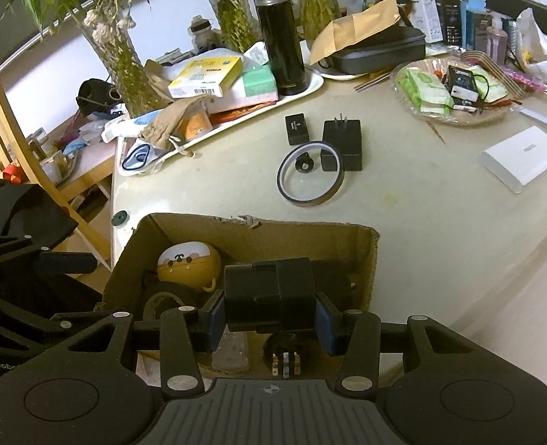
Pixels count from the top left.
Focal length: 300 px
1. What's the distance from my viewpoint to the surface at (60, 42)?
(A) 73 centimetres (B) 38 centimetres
A
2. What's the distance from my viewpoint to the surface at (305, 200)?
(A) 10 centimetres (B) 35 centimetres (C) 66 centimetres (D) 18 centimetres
B
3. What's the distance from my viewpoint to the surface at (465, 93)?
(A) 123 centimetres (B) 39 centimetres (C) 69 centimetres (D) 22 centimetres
B
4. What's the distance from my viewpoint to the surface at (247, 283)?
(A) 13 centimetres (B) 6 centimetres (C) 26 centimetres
A
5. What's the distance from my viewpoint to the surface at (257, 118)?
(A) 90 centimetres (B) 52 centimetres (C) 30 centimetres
B
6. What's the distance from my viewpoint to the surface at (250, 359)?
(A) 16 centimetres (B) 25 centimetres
B
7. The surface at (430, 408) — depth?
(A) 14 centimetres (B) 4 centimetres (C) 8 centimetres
B
